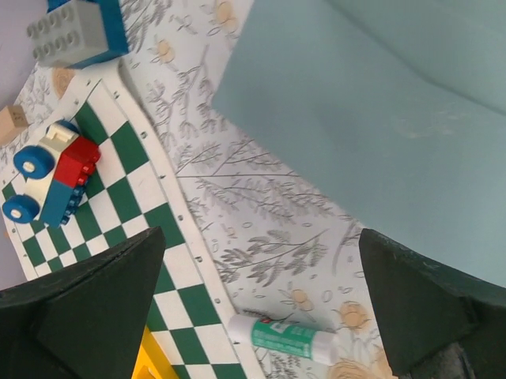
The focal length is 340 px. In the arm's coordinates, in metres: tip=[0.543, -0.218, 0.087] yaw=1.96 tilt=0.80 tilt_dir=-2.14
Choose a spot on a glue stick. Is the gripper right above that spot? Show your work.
Glue stick: at (288, 339)
Where the gripper would land: (320, 199)
Offset right in the picture ≈ -0.013 m
Offset up in the picture ≈ -0.097 m
Picture right, in the arm's axes = (cos(yaw), sin(yaw)) = (cos(1.96), sin(1.96)) = (-0.379, 0.925)
Picture up, in the arm's axes = (-sin(yaw), cos(yaw)) = (-0.925, -0.379)
Move = offset right × picture right + offset up × picture up = -0.013 × (-0.379, 0.925) + (-0.097) × (-0.925, -0.379) = (0.095, 0.025) m
New position = tip + move = (0.543, -0.218) + (0.095, 0.025) = (0.638, -0.193) m
Length of the move = √(0.095² + 0.025²) = 0.098 m
Lined up (within 0.02 m)? 0.098 ≥ 0.02, so no
